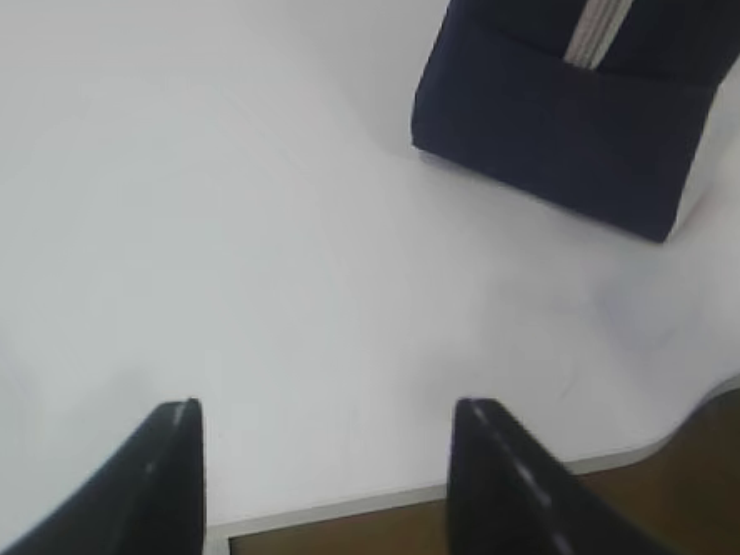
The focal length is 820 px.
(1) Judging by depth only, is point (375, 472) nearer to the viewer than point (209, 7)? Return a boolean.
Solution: true
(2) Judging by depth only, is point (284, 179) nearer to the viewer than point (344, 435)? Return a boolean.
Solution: false
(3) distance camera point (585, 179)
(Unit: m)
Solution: 0.395 m
